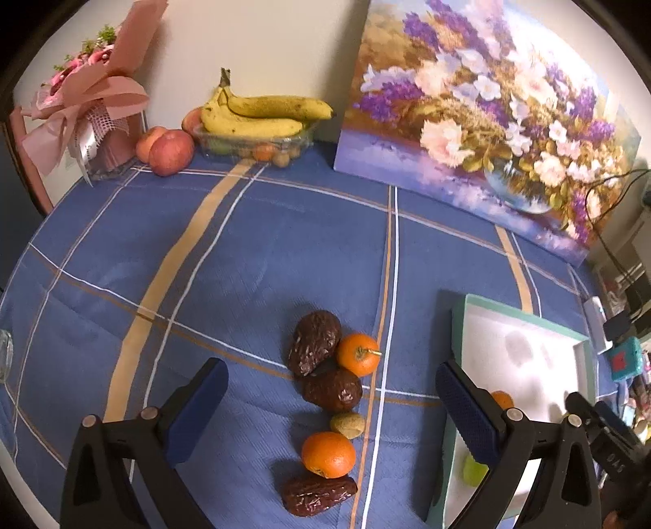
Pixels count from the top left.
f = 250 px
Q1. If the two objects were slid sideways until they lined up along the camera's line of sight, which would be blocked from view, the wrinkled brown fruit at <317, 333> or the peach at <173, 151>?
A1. the peach

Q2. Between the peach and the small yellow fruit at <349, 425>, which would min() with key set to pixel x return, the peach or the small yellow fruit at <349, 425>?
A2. the peach

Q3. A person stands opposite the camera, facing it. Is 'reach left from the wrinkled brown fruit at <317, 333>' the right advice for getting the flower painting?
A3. yes

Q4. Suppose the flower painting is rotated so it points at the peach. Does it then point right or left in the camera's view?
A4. left

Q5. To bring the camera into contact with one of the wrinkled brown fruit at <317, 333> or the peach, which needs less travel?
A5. the wrinkled brown fruit

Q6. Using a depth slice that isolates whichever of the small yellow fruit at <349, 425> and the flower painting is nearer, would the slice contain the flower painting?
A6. no

